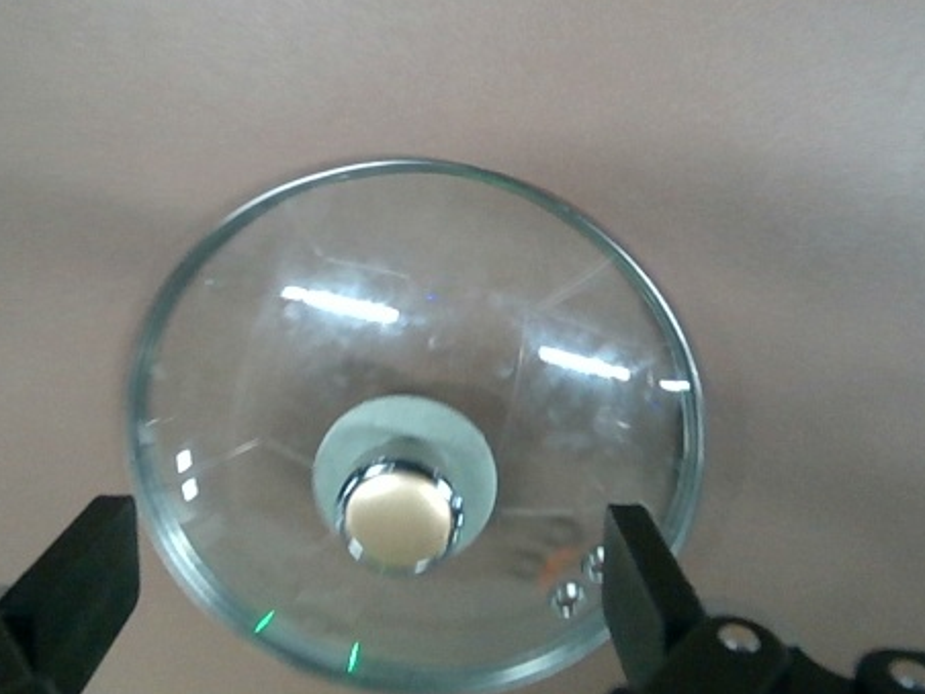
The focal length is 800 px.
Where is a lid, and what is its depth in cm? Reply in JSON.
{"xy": [416, 299], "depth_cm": 31.9}
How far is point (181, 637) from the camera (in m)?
0.361
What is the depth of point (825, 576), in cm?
33.4
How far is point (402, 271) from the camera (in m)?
0.317
